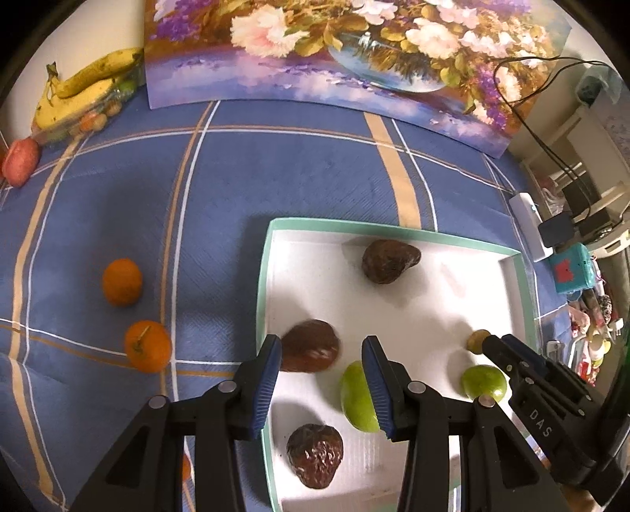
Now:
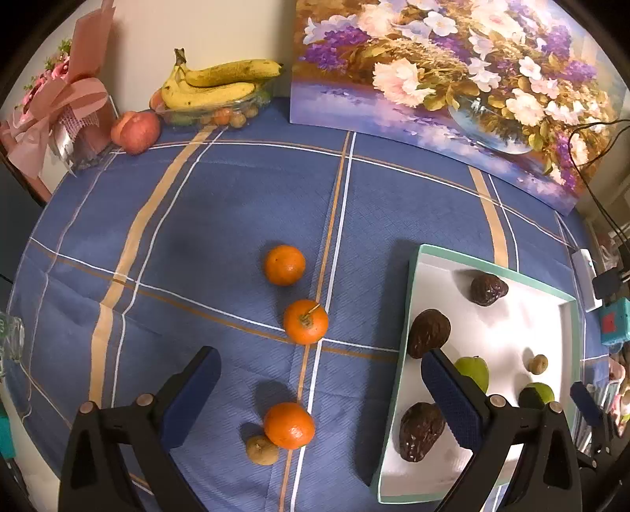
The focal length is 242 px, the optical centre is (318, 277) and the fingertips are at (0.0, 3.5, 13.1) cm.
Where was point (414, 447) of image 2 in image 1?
[309, 478]
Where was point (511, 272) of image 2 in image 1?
[421, 232]
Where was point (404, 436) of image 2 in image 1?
[293, 466]
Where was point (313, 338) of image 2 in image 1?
[155, 365]
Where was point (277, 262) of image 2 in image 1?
[107, 282]
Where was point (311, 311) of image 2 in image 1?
[141, 337]
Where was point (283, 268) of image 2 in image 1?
[113, 287]
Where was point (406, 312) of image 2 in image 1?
[260, 312]
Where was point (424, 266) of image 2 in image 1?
[289, 245]
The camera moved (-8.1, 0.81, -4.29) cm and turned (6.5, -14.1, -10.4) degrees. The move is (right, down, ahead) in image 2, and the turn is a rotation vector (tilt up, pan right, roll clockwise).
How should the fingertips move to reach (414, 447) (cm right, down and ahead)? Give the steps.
Same point in image 1: (309, 478)
Lens distortion: too large to triangulate
Depth ≈ 14.8 cm
Right of the camera ≈ 7.7 cm
Down from the camera ≈ 13.7 cm
From the fingertips = (right, down, depth) - fingertips = (7.7, 13.7, 14.8) - (0.0, 3.5, 13.1) = (7.7, 10.2, 1.7) cm
Would the fingertips close on that exact spot? no
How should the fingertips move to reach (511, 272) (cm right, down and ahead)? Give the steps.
Same point in image 1: (421, 232)
Lens distortion: noticeable, but triangulation still works here
Corrected for the turn = (421, 232) rotated by (-6.5, 14.1, 10.4) degrees = (505, 283)
Shift in y = 283 - 272 = 11 px
Pixels from centre = 283 - 277 = 6 px
Depth = (focal length · move down - pixels from centre · move ahead) / shift = (242 · 0.81 - 6 · (-4.29)) / 11 = (196.02 - (-25.74)) / 11 = 221.76 / 11 = 20.2 cm
Right of the camera ≈ 21.0 cm
Down from the camera ≈ -0.5 cm
From the fingertips = (right, down, depth) - fingertips = (21.0, -0.5, 20.2) - (0.0, 3.5, 13.1) = (21.0, -4.0, 7.1) cm
Would the fingertips close on that exact spot? no
